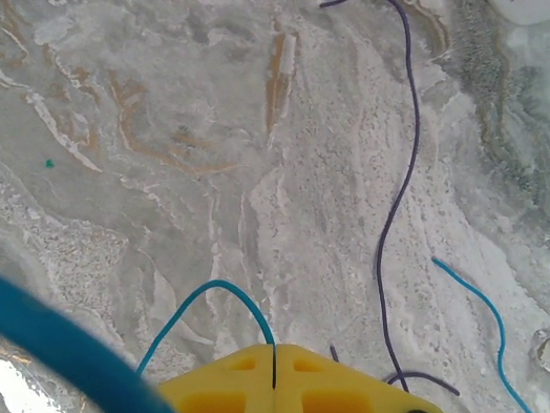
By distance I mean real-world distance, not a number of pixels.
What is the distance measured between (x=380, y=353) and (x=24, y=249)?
0.16m

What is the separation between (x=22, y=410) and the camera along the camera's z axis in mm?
152

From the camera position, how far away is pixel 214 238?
177 millimetres

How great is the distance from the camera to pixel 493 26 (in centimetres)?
22.3

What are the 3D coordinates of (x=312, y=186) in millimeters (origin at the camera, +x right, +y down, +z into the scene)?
(17, -9, 189)

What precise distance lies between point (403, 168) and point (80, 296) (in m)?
0.15

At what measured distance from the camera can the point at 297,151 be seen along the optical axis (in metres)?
0.19

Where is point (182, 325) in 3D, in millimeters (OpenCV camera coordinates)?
(-39, 49, 169)

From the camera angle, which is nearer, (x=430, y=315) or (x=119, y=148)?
(x=119, y=148)

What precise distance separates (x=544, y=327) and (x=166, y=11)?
23.9 centimetres

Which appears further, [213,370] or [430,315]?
[430,315]

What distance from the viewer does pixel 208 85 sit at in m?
0.18

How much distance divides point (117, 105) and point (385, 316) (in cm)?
15.2

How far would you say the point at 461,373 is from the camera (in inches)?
7.71

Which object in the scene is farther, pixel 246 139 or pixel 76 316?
pixel 246 139

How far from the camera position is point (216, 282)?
0.573 feet

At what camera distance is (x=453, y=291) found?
0.656ft
